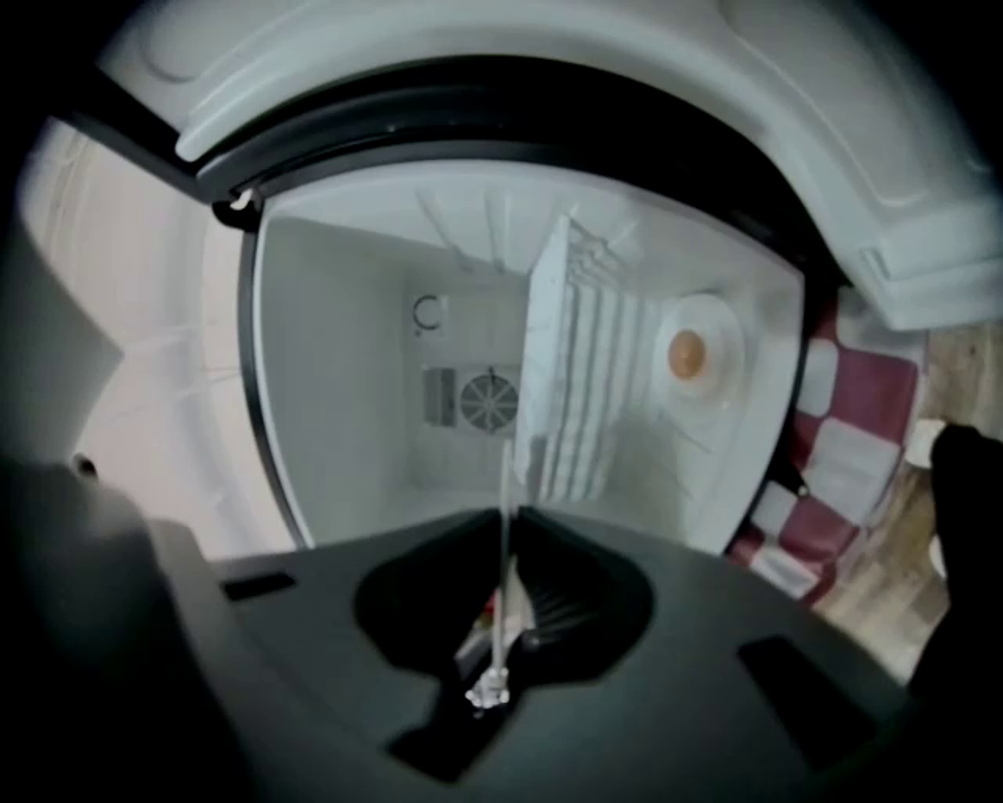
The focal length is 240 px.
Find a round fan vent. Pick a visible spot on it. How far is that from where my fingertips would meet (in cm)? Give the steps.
Where the fingertips would meet: at (491, 507), depth ≈ 10.7 cm
Round fan vent: at (489, 400), depth ≈ 32.7 cm
Forward = object depth − fingertip depth = 32.7 − 10.7 = 22.0 cm
Right of the fingertips ≈ -1.5 cm
Down from the fingertips ≈ -4.7 cm
Distance = √(forward² + right² + down²) = √(22.0² + (-1.5)² + (-4.7)²) = 22.5 cm
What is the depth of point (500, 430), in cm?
34.2
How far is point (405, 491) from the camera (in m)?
0.342
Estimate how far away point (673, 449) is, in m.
0.274
